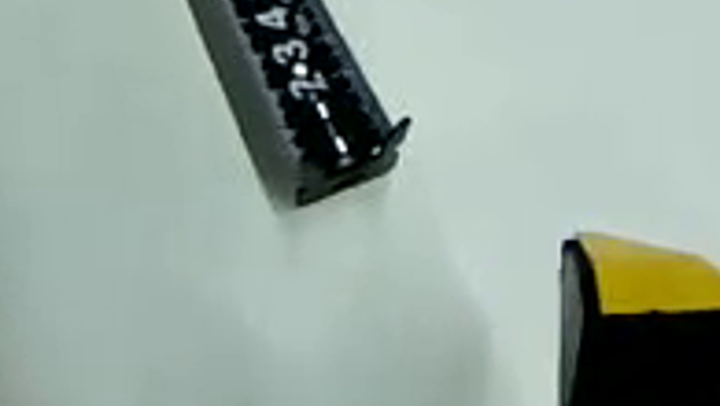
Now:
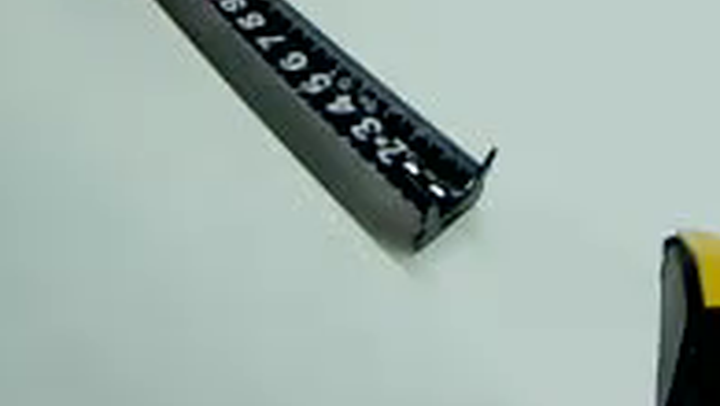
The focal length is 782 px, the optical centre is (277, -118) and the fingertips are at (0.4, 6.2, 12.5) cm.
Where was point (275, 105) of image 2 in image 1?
[204, 2]
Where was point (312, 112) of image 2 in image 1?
[235, 19]
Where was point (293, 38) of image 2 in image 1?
out of view
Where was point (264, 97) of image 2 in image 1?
out of view
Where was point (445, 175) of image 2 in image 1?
[353, 130]
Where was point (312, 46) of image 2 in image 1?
out of view
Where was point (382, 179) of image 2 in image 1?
[280, 115]
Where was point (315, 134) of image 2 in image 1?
[233, 45]
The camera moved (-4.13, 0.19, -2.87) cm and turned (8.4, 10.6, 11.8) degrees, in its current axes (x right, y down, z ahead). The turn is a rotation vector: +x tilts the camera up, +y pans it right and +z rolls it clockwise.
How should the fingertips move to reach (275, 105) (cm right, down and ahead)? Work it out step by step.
Match in image 1: (204, 2)
Lens distortion: small
Without the rotation = (204, 2) rotated by (-8.4, -10.6, -11.8) degrees = (90, 158)
Disparity in x = 90 - 275 = -185 px
Pixels from centre = 90 - 277 = -187 px
Depth = (focal length * move right - pixels from centre * move ahead) / disparity = (782 * (-4.13) - (-187) * (-2.87)) / (-185) = (-3229.66 - 536.69) / (-185) = -3766.35 / (-185) = 20.4 cm
Right of the camera: about -0.1 cm
Down from the camera: about 6.0 cm
From the fingertips = (right, down, depth) - fingertips = (-0.1, 6.0, 20.4) - (0.4, 6.2, 12.5) = (-0.5, -0.2, 7.9) cm
If I closed now, would that point be between the fingertips? no
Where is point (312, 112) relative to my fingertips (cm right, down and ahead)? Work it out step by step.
Match in image 1: (235, 19)
Lens distortion: small
Without the rotation = (235, 19) rotated by (-8.4, -10.6, -11.8) degrees = (127, 167)
Disparity in x = 127 - 312 = -185 px
Pixels from centre = 127 - 277 = -150 px
Depth = (focal length * move right - pixels from centre * move ahead) / disparity = (782 * (-4.13) - (-150) * (-2.87)) / (-185) = (-3229.66 - 430.5) / (-185) = -3660.16 / (-185) = 19.8 cm
Right of the camera: about 0.9 cm
Down from the camera: about 6.0 cm
From the fingertips = (right, down, depth) - fingertips = (0.9, 6.0, 19.8) - (0.4, 6.2, 12.5) = (0.5, -0.2, 7.3) cm
If I closed now, would that point be between the fingertips? no
